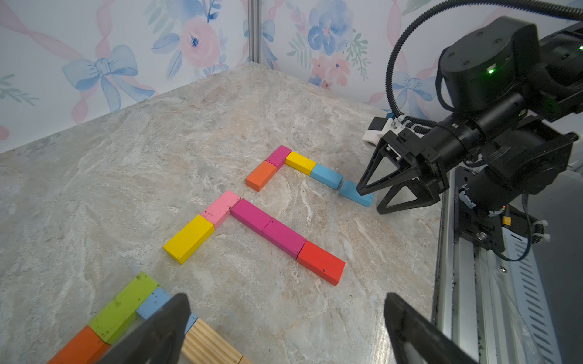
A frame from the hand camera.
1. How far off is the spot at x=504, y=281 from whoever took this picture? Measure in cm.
29.9 cm
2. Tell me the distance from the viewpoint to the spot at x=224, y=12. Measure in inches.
25.1 in
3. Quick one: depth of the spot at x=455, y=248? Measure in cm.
33.0 cm
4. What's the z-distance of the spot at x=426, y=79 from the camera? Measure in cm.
57.1 cm
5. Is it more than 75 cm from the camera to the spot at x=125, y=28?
nope
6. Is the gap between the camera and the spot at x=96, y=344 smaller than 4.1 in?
nope
